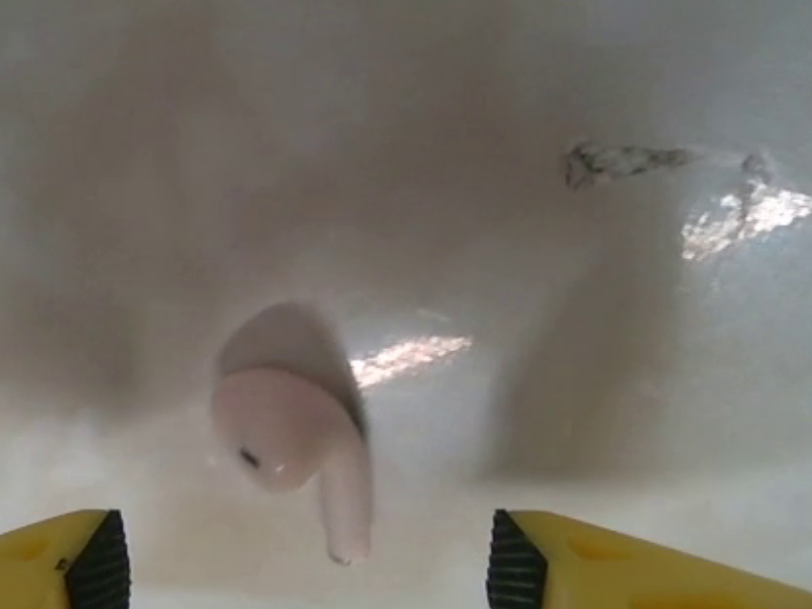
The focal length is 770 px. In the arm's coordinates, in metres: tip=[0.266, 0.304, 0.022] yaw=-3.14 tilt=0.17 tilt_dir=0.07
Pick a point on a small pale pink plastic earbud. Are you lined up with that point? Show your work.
Small pale pink plastic earbud: at (280, 423)
Spot straight below the gripper: (325, 480)
Offset right in the image ≈ -0.006 m
Offset up in the image ≈ 0.009 m
Image right, in the arm's axes = (cos(yaw), sin(yaw)) = (cos(-3.14), sin(-3.14)) = (-1.000, -0.002)
Image up, in the arm's axes = (-sin(yaw), cos(yaw)) = (0.002, -1.000)
Move = offset right × image right + offset up × image up = -0.006 × (-1.000, -0.002) + 0.009 × (0.002, -1.000) = (0.006, -0.009) m
Target = tip + move = (0.266, 0.304) + (0.006, -0.009) = (0.272, 0.295) m
Distance to move = √(0.006² + (-0.009)²) = 0.011 m
Lined up (within 0.02 m)? 0.011 < 0.02, so yes
